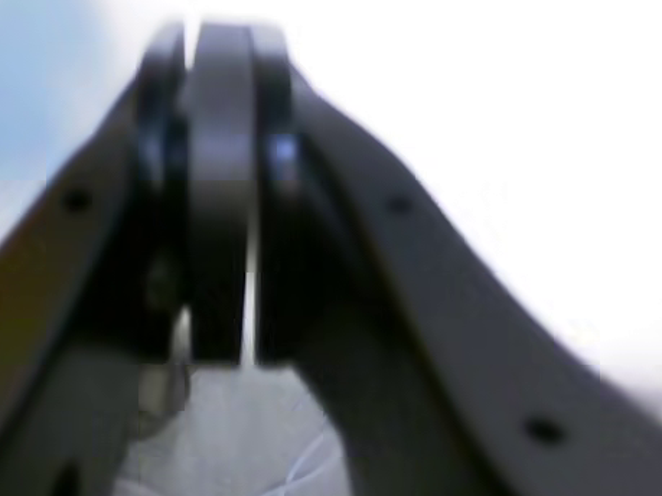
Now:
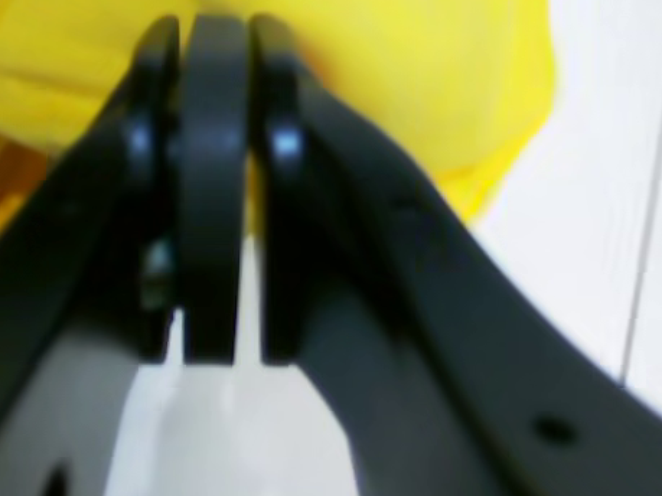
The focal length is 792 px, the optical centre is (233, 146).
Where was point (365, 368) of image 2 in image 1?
on the gripper
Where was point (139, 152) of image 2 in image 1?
on the gripper
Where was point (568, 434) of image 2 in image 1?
on the gripper
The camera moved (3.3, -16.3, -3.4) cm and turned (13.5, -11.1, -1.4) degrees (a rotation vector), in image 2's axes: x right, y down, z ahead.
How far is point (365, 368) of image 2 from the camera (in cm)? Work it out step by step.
Match in image 1: it moves with the camera, so can't triangulate
Estimated depth ~ 7.9 cm
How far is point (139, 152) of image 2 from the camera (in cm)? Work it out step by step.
Match in image 1: it moves with the camera, so can't triangulate
Estimated depth ~ 9.1 cm
